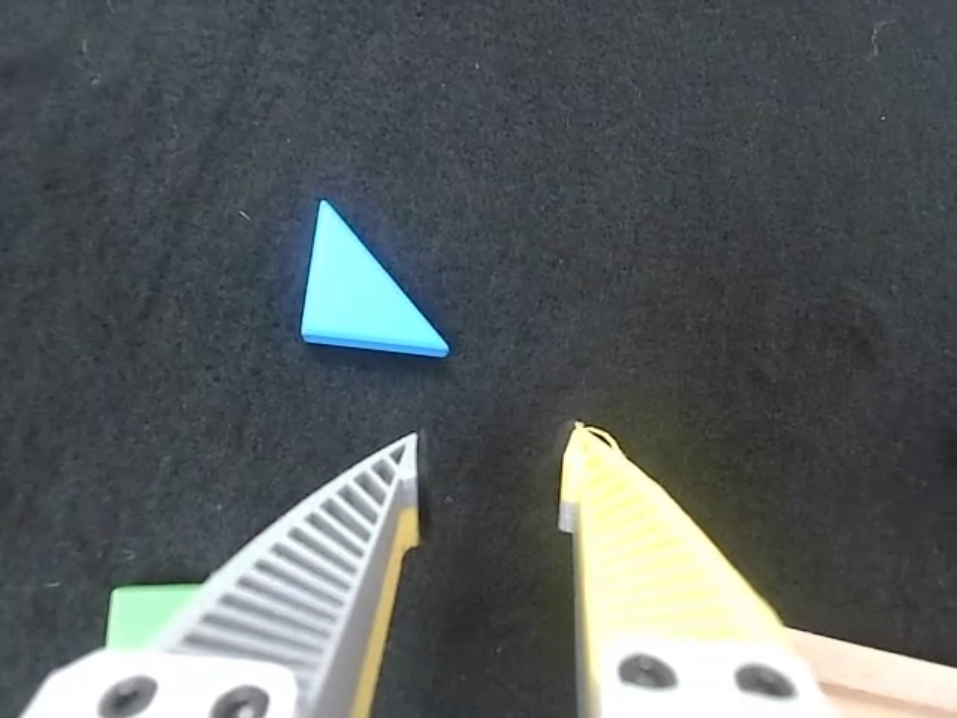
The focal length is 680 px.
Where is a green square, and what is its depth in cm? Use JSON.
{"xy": [141, 609], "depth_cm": 13.6}
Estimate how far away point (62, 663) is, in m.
0.140
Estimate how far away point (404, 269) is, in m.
0.170
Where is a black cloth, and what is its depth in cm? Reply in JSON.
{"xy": [666, 217], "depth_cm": 18.3}
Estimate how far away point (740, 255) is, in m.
0.183
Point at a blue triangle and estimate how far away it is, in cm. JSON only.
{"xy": [356, 307], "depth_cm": 15.7}
